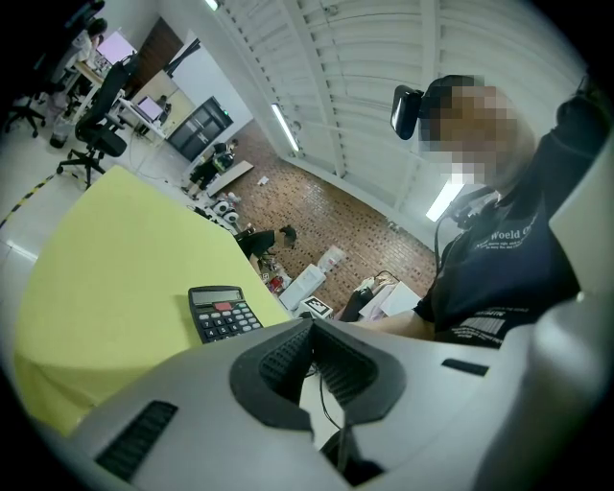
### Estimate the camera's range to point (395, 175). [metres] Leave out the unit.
2.15

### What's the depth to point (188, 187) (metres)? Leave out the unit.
2.52

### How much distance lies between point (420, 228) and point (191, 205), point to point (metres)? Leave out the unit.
4.44

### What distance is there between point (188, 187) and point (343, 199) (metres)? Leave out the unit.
3.44

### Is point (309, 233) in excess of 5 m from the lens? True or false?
false

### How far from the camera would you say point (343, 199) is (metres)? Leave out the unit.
2.99

